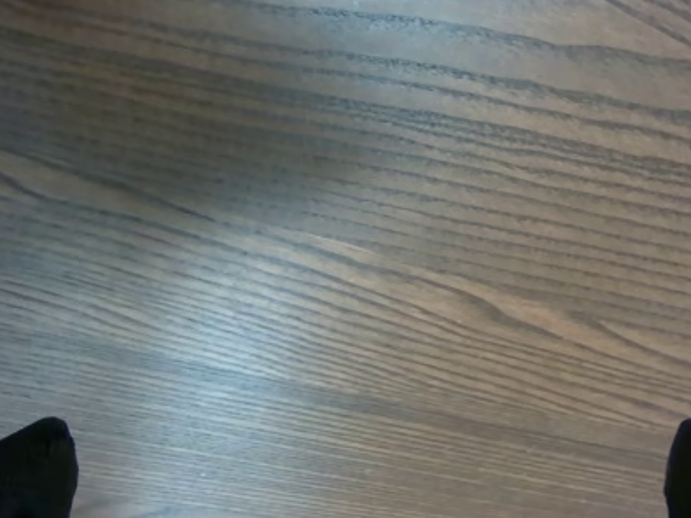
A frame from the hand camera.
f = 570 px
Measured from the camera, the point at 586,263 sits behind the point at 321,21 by 7 cm.
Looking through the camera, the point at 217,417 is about 27 cm away.
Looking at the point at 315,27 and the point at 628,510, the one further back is the point at 628,510.
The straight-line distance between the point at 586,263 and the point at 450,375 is 8 cm.
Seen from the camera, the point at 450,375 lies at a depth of 28 cm.
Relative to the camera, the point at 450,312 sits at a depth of 26 cm.
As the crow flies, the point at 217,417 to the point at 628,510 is 27 cm.
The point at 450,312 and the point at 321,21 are 14 cm apart.
